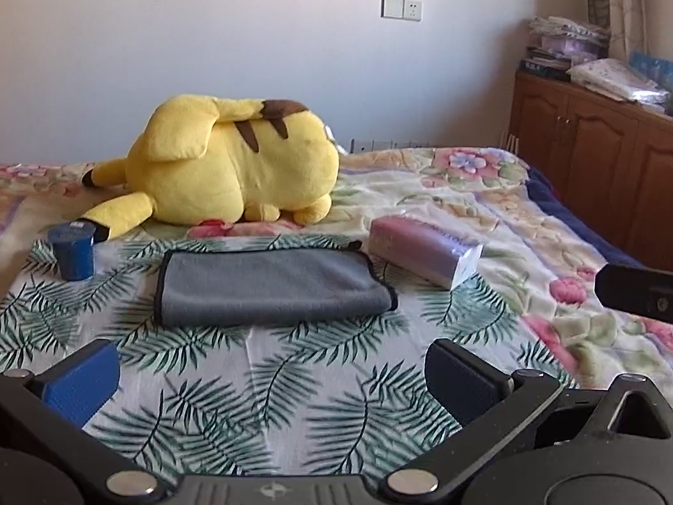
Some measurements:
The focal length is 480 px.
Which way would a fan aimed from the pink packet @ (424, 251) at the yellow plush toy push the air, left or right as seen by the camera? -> left
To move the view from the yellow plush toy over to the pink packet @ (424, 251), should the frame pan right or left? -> right
